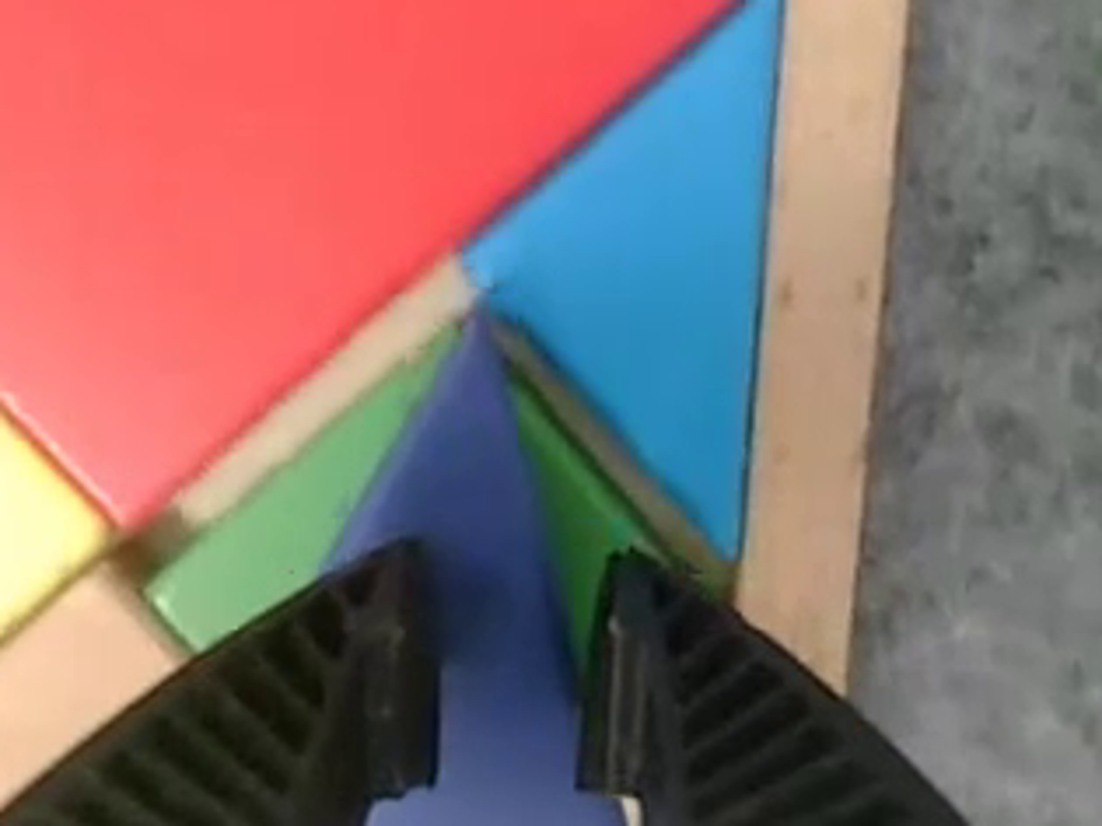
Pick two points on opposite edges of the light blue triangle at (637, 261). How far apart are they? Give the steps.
Physical size: about 2.5 cm
Opposite edges: (467, 248), (760, 271)
Apparent size = sqrt((760 - 467)^2 + (271 - 248)^2) = 294 px
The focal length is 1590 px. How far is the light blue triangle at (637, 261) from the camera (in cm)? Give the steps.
Distance from the camera = focal length * physical size / apparent size = 1590 * 2.5 / 294 = 13.5 cm
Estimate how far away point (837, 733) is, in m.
0.106
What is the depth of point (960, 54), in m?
0.128
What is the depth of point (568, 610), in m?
0.134
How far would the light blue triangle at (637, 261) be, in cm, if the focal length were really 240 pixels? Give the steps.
Distance from the camera = focal length * physical size / apparent size = 240 * 2.5 / 294 = 2.0 cm
